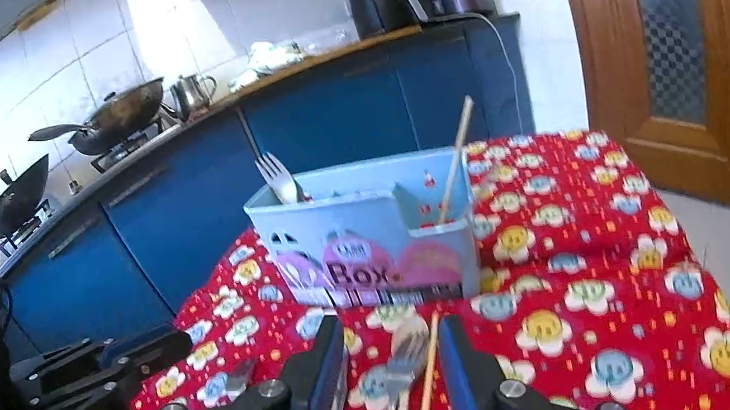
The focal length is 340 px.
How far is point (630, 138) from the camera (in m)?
1.127
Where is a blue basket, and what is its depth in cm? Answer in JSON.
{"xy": [358, 244], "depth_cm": 26.5}
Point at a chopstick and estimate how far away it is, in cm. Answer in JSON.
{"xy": [426, 408], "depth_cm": 19.6}
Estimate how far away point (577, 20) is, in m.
1.003
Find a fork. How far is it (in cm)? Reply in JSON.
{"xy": [404, 366], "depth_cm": 22.3}
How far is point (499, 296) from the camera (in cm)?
26.0
